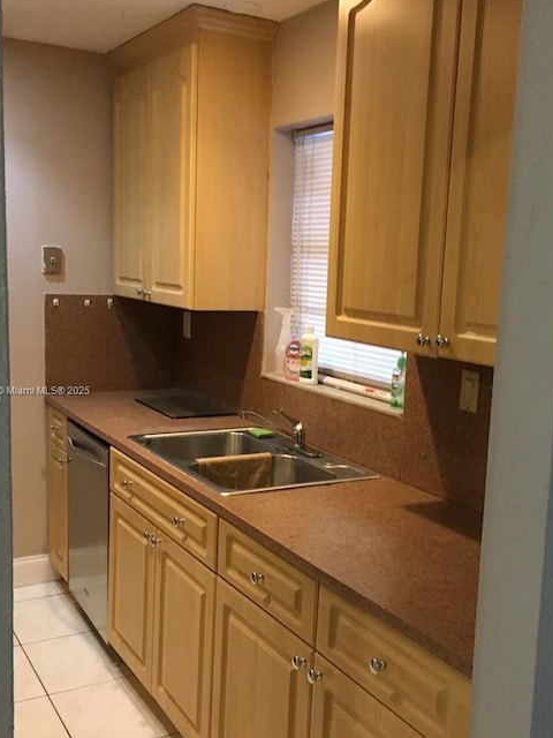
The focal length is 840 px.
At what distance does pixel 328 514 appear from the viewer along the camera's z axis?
7.08 feet

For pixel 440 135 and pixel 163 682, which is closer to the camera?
pixel 440 135

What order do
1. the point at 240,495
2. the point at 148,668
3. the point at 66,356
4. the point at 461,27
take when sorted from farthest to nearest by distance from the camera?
the point at 66,356 > the point at 148,668 > the point at 240,495 > the point at 461,27

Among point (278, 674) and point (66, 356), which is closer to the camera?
point (278, 674)

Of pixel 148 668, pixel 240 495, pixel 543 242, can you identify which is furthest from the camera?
pixel 148 668

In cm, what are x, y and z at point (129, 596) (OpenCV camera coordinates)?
(-51, 79, 292)

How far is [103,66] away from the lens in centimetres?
369

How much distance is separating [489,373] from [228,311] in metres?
1.55

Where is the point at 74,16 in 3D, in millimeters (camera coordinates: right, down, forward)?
(-729, -1271, 3118)

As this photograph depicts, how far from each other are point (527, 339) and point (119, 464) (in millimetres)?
1935

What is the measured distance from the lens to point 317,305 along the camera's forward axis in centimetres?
310

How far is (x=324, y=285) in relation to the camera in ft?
9.97

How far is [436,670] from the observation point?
150 centimetres

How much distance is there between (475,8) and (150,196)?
1.83 m

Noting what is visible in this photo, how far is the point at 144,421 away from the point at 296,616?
1511 millimetres

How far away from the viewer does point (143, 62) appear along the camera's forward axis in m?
3.41

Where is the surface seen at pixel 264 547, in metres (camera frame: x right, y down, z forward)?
(-0.03, 0.43, 2.03)

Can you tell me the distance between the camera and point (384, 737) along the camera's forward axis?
164cm

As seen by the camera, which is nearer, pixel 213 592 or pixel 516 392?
pixel 516 392

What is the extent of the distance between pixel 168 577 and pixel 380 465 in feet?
2.41

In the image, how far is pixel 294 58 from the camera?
2.95m

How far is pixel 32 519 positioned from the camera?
3841mm

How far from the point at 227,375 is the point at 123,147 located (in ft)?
3.47
